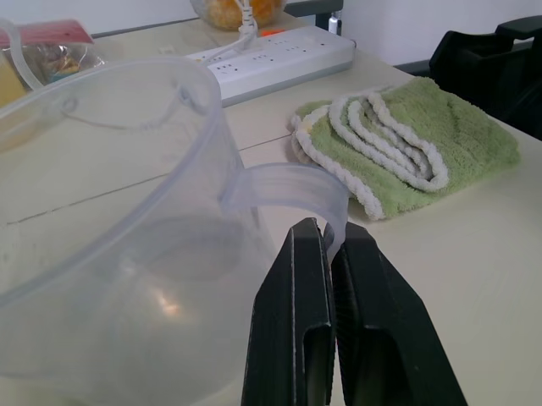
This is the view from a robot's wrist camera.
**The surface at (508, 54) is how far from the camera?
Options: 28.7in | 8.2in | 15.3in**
28.7in

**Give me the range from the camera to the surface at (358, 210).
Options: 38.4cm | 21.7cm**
21.7cm

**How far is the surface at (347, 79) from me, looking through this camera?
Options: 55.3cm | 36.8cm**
36.8cm

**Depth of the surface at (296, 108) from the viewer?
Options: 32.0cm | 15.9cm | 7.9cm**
32.0cm

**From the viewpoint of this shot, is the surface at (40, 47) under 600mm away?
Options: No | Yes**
Yes

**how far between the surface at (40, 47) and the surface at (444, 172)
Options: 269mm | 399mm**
399mm

